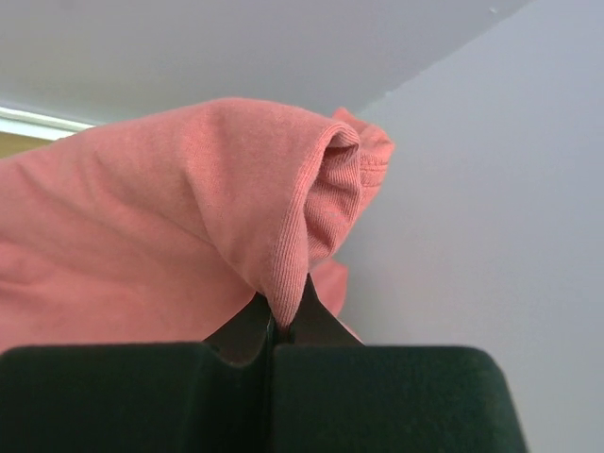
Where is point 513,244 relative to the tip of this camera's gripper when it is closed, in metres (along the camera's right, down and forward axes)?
(0.169, -0.007, 0.138)

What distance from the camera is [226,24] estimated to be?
289 mm

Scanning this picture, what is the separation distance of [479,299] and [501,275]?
0.03 m

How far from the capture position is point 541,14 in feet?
0.92

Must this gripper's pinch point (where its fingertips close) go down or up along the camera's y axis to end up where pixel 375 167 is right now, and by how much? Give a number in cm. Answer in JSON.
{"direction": "up", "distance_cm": 3.8}

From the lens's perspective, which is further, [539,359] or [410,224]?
[410,224]

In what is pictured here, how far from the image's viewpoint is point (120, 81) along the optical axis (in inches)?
13.72

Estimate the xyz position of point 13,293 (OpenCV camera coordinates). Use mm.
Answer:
(-147, 33, 185)

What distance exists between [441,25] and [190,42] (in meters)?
0.21

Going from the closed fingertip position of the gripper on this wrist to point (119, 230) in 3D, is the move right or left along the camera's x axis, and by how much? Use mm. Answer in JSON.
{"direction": "left", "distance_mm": 67}

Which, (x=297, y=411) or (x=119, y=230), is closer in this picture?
(x=297, y=411)

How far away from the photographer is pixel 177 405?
0.03 metres

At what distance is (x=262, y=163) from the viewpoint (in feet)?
0.34

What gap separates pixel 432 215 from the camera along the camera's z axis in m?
0.35

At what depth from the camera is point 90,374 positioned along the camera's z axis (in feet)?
0.11

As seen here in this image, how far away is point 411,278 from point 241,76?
10.11 inches

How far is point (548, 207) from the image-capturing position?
268 mm

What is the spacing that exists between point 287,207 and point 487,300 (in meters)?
0.27

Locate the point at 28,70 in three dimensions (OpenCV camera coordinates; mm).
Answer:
(-244, -140, 324)

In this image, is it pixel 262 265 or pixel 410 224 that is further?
pixel 410 224

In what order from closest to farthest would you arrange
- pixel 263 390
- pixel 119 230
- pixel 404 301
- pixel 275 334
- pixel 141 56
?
pixel 263 390, pixel 275 334, pixel 119 230, pixel 141 56, pixel 404 301

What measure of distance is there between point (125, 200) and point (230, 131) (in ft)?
0.17

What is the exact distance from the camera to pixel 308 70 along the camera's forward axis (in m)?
0.35

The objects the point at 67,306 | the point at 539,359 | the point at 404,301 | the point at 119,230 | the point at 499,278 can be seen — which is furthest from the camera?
the point at 404,301

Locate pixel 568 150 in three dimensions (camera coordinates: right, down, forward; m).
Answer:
(0.187, -0.055, 0.260)

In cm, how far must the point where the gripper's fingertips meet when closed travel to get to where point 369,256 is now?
27.7
